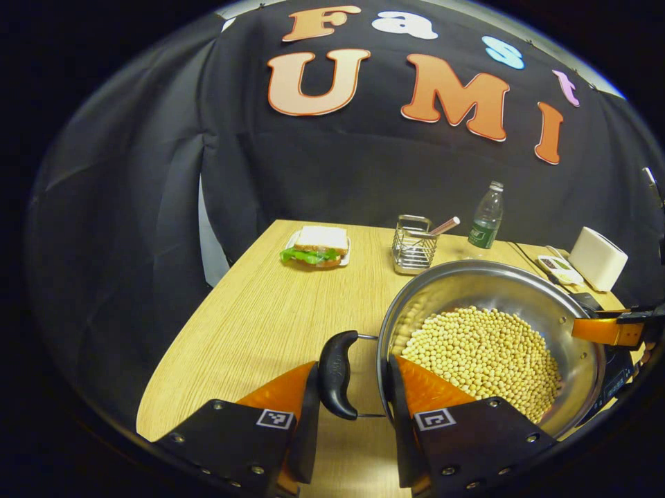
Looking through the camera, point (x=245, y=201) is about 76.8 cm away.
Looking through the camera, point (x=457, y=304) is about 23.3 cm away.
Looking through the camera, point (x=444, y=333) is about 20.4 cm away.
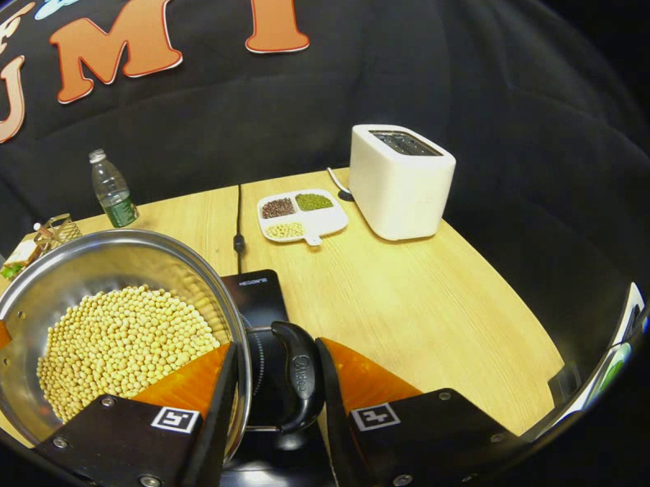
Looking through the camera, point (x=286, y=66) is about 51.5 cm away.
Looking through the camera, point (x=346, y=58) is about 54.0 cm away.
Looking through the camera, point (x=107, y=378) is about 13.0 cm away.
